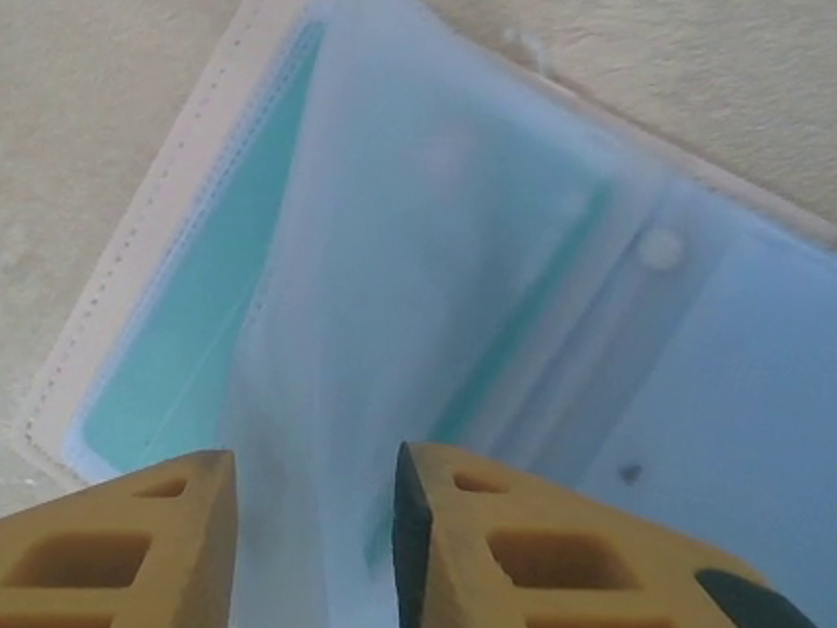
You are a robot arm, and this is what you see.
Prompt: Is the teal credit card seen at (x=175, y=347) on the left or right of the gripper as seen in the photo? Answer in JSON.
Response: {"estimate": "left"}

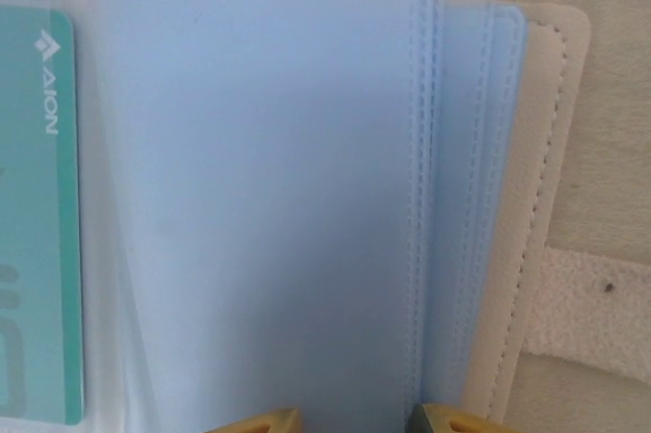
Prompt: Is the card holder seen at (x=283, y=224) on the left or right of the gripper as seen in the photo? Answer in JSON.
Response: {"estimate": "left"}

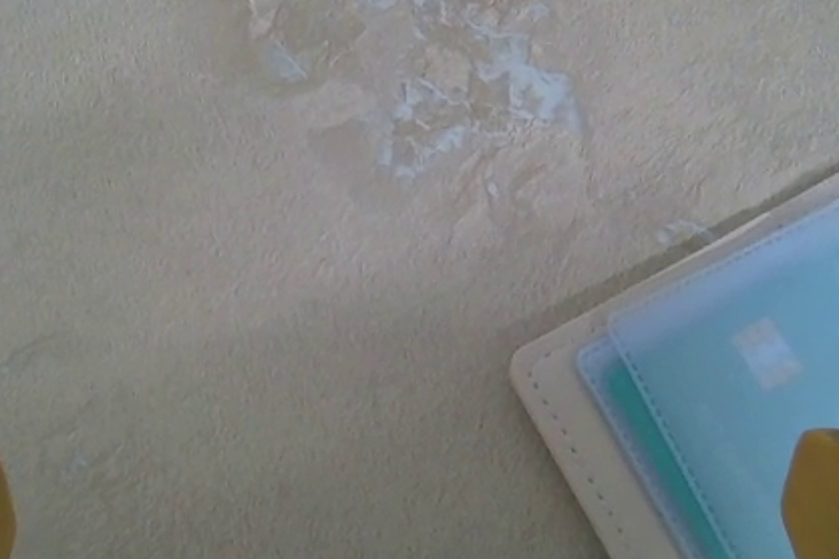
Prompt: Is the teal card seen at (x=793, y=383) on the left or right of the gripper as seen in the photo? Answer in JSON.
Response: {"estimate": "right"}

